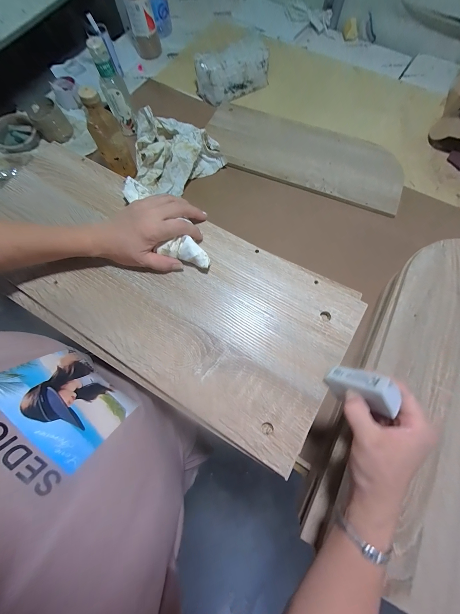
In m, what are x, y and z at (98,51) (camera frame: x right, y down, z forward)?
(-0.301, -0.584, 0.534)

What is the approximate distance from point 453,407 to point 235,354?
36.5 cm

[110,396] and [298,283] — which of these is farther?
[298,283]

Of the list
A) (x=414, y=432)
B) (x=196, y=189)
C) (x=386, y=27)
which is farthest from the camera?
(x=386, y=27)

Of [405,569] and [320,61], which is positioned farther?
[320,61]

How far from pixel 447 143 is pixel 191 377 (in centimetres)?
94.4

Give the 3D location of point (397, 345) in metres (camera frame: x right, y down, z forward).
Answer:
(0.285, 0.065, 0.398)

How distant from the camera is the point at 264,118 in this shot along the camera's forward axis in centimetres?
71.3

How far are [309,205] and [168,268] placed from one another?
0.493 m

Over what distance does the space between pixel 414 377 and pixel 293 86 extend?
961mm

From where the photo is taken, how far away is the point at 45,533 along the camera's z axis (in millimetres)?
150

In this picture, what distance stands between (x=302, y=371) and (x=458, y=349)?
31.3 centimetres

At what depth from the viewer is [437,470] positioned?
1.118 feet

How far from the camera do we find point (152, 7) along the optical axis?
28.87 inches

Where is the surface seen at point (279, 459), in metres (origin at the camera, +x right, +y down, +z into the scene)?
(0.055, 0.172, 0.263)

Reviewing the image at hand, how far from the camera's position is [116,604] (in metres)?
0.153

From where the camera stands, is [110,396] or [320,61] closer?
[110,396]

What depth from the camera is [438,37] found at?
891mm

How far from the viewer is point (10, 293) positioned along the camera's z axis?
349 mm

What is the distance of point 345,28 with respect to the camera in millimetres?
846

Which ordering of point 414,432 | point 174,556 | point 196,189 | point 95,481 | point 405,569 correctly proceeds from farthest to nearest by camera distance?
point 196,189, point 405,569, point 174,556, point 414,432, point 95,481

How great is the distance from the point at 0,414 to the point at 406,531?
19.69 inches

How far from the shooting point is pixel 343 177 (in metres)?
0.647
